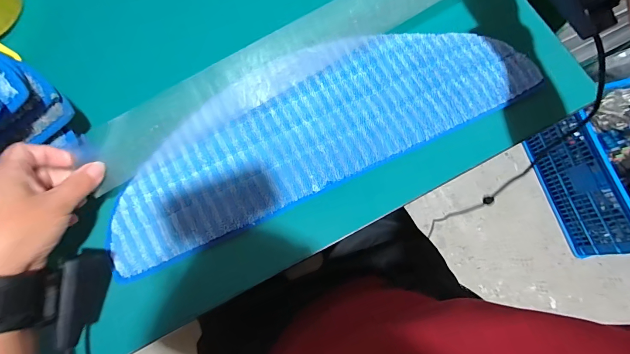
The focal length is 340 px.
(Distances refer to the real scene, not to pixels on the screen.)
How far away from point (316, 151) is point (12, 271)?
26.5cm

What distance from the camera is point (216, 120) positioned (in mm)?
374

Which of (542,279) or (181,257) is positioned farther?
(542,279)

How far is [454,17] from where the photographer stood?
1.486ft

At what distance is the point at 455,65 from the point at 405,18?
0.348ft

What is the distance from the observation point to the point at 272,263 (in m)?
0.362

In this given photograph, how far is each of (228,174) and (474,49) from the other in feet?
1.080

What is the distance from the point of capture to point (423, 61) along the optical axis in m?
0.403

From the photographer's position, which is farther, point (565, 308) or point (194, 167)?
point (565, 308)

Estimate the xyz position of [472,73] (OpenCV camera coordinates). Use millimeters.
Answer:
(187, -124, 402)

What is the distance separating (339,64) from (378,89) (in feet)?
0.178

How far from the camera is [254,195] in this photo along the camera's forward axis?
1.160 feet

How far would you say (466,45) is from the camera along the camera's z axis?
1.358 ft

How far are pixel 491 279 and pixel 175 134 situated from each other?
105.5cm

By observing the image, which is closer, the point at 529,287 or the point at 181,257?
the point at 181,257

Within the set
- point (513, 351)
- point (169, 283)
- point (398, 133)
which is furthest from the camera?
point (398, 133)

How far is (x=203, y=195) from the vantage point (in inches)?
13.82

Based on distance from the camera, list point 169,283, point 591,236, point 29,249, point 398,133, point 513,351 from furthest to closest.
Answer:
point 591,236, point 398,133, point 169,283, point 29,249, point 513,351

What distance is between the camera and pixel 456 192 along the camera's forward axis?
3.758 feet

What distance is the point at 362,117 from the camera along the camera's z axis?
1.248 ft

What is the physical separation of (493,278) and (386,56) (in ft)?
3.070

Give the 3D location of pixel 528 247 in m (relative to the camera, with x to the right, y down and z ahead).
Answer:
(0.697, 0.231, 1.103)

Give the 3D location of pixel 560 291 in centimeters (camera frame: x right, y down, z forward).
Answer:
(77.6, 36.2, 107.0)
